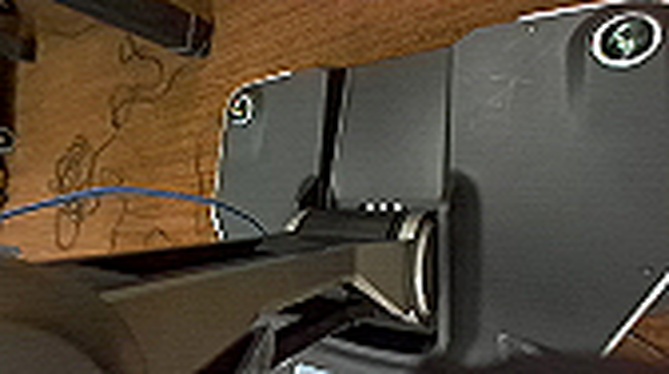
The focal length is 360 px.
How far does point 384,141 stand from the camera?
54.0 cm

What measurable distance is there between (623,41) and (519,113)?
114 millimetres

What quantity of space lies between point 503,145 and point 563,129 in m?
0.061

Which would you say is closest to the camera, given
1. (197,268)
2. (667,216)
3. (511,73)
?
(197,268)

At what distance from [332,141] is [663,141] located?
39.3cm

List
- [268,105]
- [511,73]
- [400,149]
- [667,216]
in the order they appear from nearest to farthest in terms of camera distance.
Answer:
1. [667,216]
2. [511,73]
3. [400,149]
4. [268,105]

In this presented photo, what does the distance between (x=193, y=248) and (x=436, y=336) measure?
0.309 m

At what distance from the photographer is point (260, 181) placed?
608 millimetres

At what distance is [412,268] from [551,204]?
0.564 feet

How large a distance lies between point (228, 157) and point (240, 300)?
1.642ft

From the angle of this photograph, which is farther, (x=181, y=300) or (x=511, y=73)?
(x=511, y=73)

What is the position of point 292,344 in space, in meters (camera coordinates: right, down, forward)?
(-0.029, 0.112, 0.255)

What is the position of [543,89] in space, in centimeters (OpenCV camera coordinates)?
(23.8, -11.1, 40.8)

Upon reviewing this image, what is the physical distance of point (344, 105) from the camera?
1.935ft

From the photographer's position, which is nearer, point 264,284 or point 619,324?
point 264,284

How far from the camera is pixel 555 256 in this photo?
1.254 feet

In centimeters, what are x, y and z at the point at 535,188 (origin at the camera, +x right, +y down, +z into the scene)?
(22.3, 0.2, 39.8)

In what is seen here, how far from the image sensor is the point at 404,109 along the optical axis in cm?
53.6

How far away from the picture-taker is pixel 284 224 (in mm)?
565

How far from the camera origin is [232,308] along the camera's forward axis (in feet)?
0.610

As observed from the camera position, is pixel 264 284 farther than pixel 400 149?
No

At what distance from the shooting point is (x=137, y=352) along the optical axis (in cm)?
13.1

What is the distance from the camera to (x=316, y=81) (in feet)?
1.898
